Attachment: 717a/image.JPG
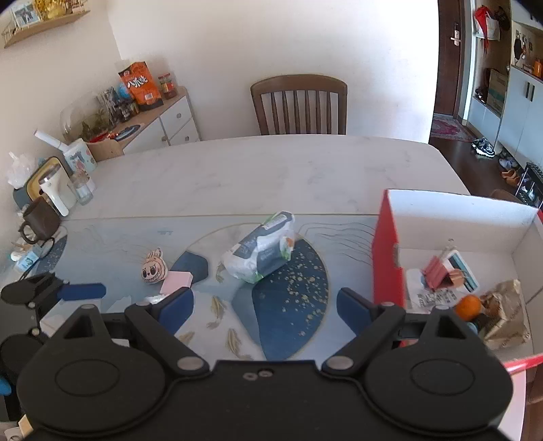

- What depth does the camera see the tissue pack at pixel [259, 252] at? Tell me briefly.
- Roughly 31.6 cm.
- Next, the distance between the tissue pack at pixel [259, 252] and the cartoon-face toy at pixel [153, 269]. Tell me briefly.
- Estimated: 16.9 cm.
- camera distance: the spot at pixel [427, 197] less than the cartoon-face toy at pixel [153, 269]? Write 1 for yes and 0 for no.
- 1
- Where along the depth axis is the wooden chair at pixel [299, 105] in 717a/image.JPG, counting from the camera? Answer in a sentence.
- That's 111.8 cm.
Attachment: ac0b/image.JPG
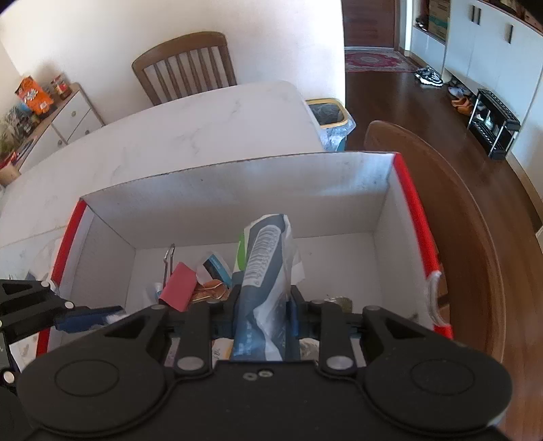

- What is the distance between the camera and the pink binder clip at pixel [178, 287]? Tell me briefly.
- Close to 21.1 cm.
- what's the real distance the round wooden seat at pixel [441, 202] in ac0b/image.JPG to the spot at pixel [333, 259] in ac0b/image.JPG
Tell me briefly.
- Straight line: 14.1 cm.
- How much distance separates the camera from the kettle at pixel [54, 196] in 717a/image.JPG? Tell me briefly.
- Maybe 51.6 cm.
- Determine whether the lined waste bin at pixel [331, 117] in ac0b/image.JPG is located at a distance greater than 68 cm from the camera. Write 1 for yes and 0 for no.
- 1
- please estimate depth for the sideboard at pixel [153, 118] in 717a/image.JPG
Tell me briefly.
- 92.5 cm from the camera.
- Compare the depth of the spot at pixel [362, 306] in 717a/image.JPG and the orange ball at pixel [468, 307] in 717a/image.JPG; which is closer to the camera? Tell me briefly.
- The spot at pixel [362, 306] in 717a/image.JPG.
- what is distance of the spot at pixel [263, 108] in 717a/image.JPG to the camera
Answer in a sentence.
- The spot at pixel [263, 108] in 717a/image.JPG sits about 113.8 cm away.
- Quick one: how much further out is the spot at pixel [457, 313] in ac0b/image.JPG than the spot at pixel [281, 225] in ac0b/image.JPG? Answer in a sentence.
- It's 6.4 cm deeper.
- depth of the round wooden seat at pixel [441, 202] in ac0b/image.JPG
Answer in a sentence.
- It's roughly 22.9 cm from the lens.
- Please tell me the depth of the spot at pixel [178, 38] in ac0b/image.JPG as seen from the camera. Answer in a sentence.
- I'd say 76.1 cm.
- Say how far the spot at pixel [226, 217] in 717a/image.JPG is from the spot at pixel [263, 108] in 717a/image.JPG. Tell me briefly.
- Approximately 90.4 cm.
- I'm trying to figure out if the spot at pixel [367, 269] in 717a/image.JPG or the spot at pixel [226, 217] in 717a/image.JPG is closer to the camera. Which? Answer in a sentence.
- The spot at pixel [367, 269] in 717a/image.JPG is closest.
